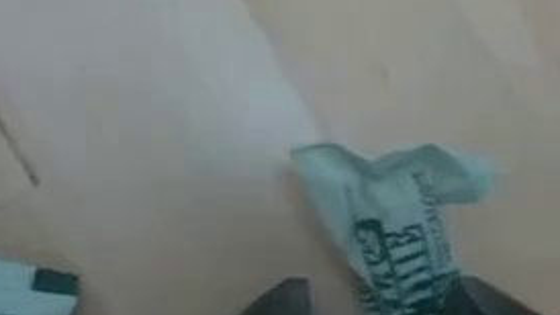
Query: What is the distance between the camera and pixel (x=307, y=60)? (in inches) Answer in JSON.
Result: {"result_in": 4.5}
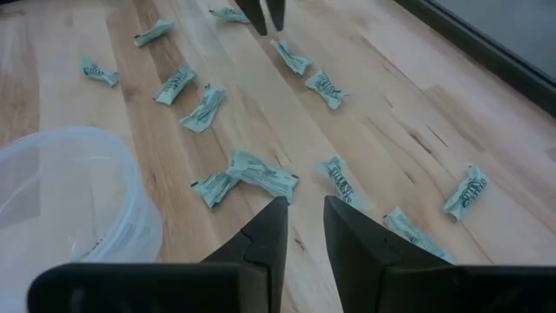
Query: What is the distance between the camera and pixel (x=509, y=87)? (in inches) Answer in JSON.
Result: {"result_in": 12.5}
